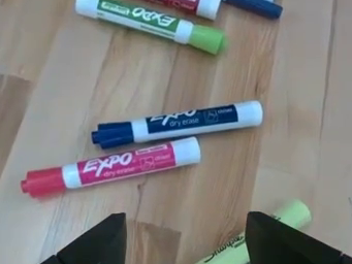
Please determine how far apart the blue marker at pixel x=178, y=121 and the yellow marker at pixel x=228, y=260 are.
That's roughly 9.8 centimeters.
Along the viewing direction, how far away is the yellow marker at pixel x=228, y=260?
Roughly 20.8 centimeters from the viewpoint.
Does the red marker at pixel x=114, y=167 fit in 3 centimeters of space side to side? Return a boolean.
True
